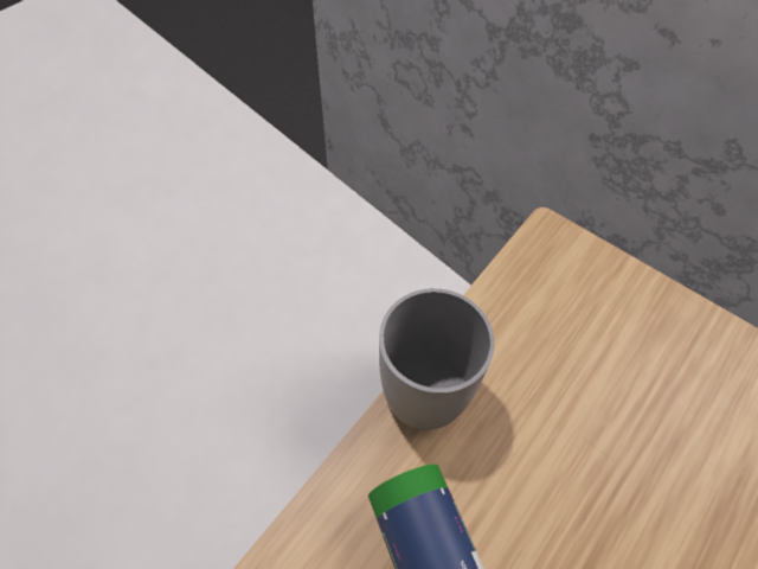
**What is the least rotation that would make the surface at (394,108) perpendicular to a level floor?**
roughly 0°

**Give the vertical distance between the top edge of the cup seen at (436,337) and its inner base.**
roughly 3.1 inches

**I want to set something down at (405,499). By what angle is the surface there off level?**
roughly 15°

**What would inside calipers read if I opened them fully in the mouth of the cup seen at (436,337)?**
roughly 2.5 inches

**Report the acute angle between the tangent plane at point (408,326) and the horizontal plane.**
roughly 88°

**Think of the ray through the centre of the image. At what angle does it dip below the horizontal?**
roughly 59°

